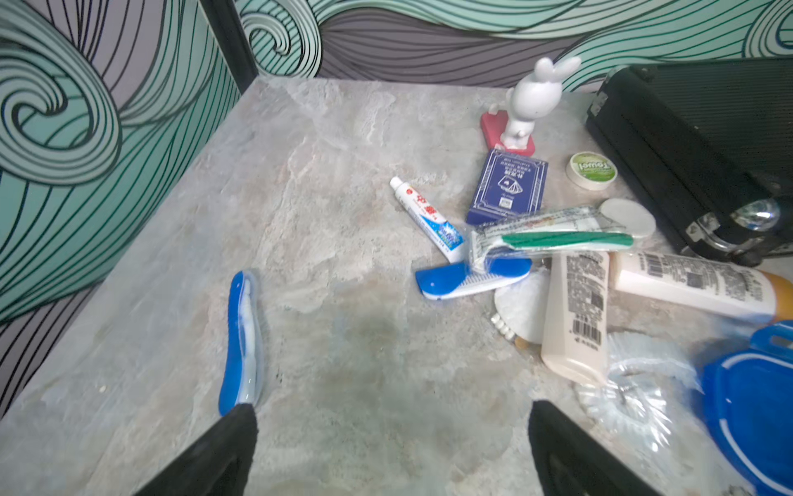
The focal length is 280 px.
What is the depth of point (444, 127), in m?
0.355
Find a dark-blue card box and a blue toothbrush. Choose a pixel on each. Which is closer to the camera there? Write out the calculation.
Dark-blue card box: pixel (509, 187), depth ≈ 26.8 cm
Blue toothbrush: pixel (242, 340), depth ≈ 20.6 cm
Comparison: 20.6 < 26.8
Answer: blue toothbrush
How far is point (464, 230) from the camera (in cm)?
25.9
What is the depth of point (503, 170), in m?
0.280
